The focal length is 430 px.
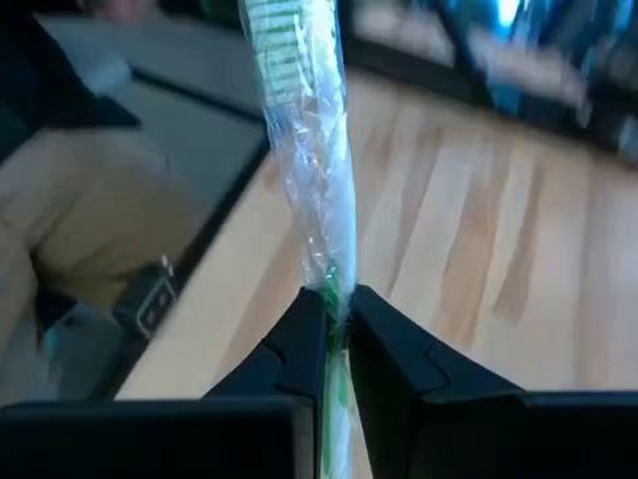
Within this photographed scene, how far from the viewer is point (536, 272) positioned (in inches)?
18.35

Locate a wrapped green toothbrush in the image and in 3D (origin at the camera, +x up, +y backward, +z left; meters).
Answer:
[311, 147], at (0.024, -0.112, 0.002)

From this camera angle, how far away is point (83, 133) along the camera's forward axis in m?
0.527

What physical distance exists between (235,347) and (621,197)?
0.488 metres

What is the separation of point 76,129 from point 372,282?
0.412m

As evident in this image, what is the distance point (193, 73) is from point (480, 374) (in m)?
0.609

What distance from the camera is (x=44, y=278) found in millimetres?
423

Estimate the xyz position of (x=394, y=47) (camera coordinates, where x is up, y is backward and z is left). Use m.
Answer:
(0.276, -0.620, -0.107)

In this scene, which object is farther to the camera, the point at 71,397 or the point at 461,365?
the point at 71,397

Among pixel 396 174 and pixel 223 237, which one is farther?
pixel 396 174

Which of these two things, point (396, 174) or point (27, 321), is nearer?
point (27, 321)

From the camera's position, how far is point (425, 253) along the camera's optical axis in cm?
46.4

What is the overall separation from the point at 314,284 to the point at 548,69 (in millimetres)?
673

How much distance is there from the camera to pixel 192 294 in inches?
16.12

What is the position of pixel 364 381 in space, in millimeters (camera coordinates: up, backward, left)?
(-28, -88, -9)

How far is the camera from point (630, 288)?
0.469 meters

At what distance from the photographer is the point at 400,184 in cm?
50.9

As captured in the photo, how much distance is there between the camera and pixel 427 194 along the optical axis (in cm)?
50.6
